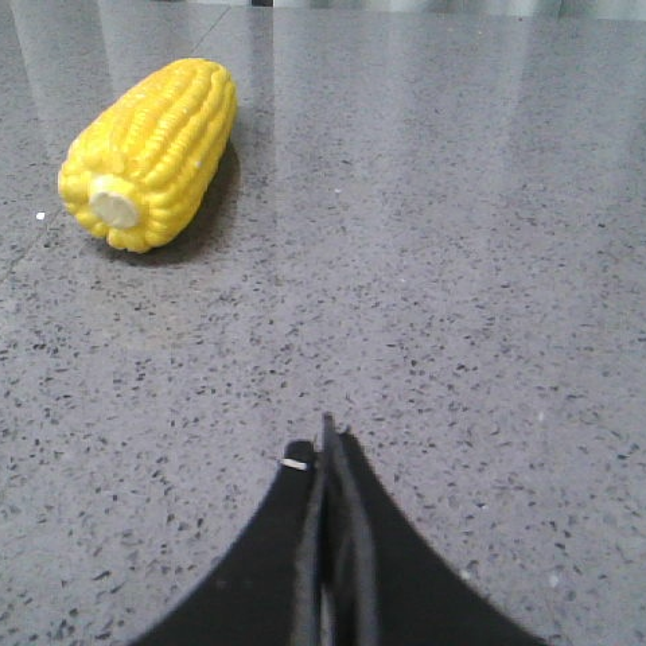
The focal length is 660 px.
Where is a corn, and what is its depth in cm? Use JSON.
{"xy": [154, 151], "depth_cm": 24.1}
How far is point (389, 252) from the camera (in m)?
0.269
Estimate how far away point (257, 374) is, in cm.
20.7
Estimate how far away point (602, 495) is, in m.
0.172
